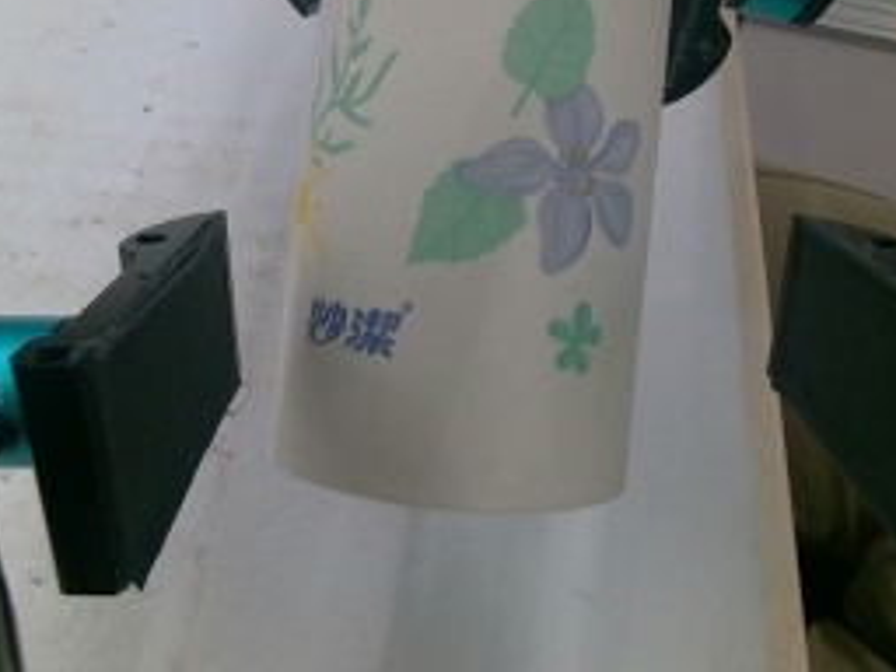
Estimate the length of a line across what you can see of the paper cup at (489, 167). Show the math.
Actual size ≈ 4.7 cm
Edge pixels: (310, 152), (652, 181)
Size in the image = √((652 − 310)² + (181 − 152)²) = 343 px
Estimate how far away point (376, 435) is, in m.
0.096
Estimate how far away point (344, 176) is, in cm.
9.7
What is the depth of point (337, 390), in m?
0.098
